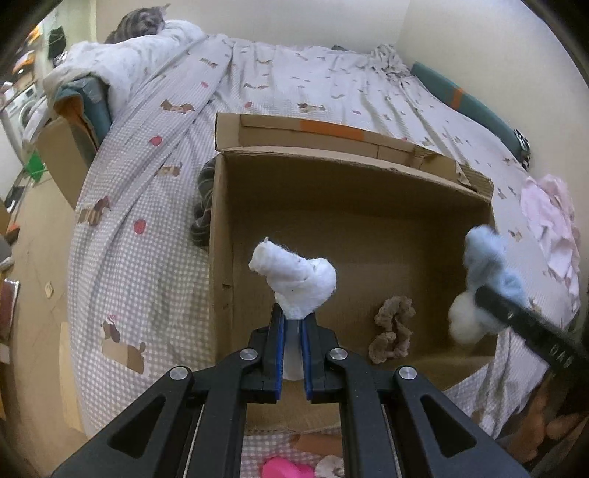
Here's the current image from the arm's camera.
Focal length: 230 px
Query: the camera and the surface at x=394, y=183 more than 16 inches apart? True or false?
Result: false
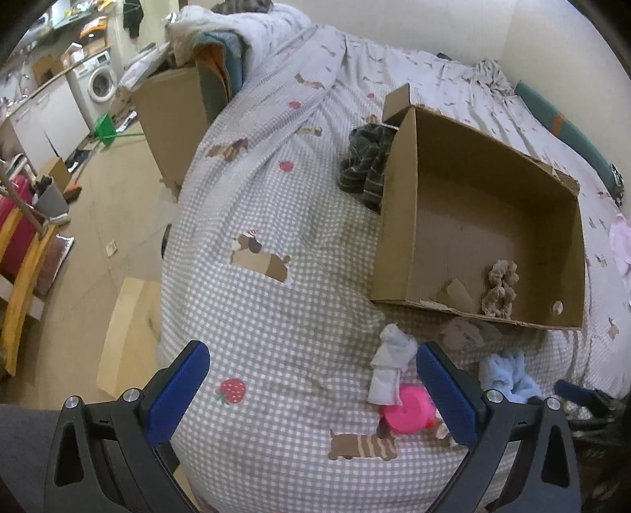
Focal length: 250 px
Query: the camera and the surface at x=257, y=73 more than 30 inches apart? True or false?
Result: false
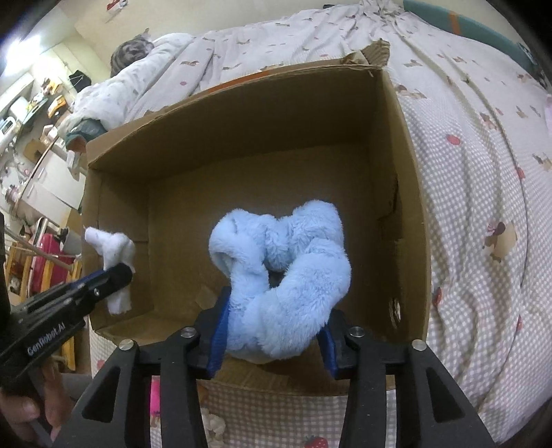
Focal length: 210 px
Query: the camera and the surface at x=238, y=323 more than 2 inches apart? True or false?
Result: true
